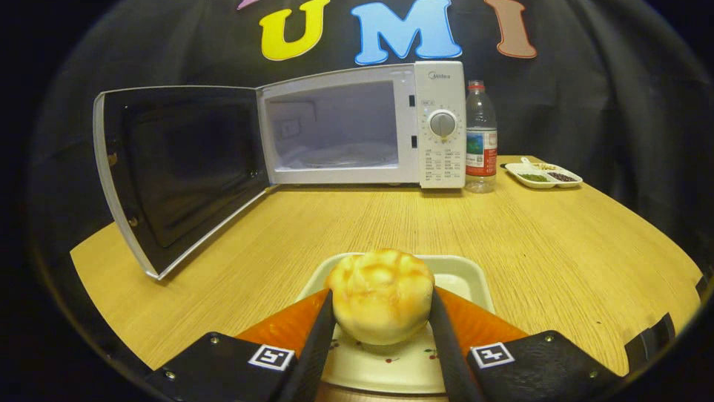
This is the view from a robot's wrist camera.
The estimated depth of the point at (249, 243) from the camera is 31.5 cm.
In this photo, of the point at (217, 201) and the bun at (381, 295), the one closer to the camera is the bun at (381, 295).
The z-distance from the camera to the point at (482, 46) is 53.7 cm.
In camera coordinates, the point at (334, 287) has a depth of 13.5 cm.
The real-world distance between the bun at (381, 295) and the point at (451, 325) is approximately 4.0 cm.
The distance between the lens and the point at (451, 325) is 9.1 cm.
The z-distance from the camera to the point at (424, 139) is 37.0 cm.
A string stretched from the point at (249, 243) to the point at (334, 287) would measure 22.8 cm.
